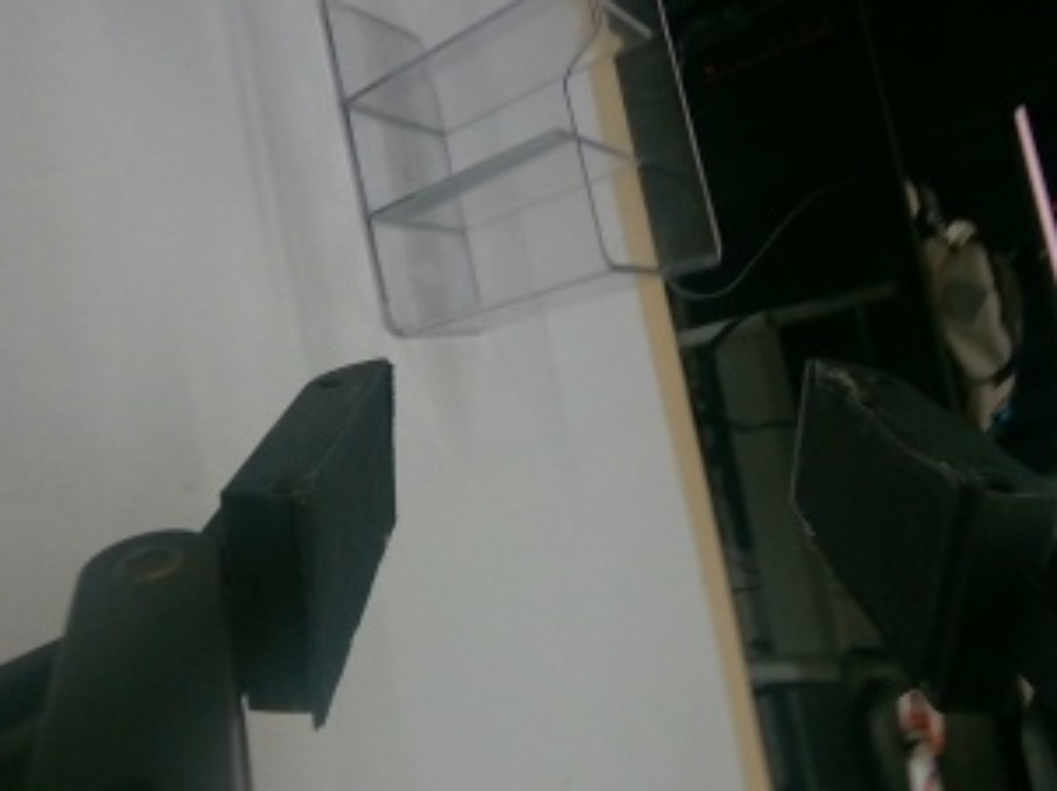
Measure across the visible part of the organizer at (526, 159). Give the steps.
True size: about 11.6 cm
Edges: (354, 162), (676, 81)
Apparent size = sqrt((676 - 354)^2 + (162 - 81)^2) = 332 px
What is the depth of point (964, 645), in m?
0.07
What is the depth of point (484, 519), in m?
0.28
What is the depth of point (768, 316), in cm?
156.4
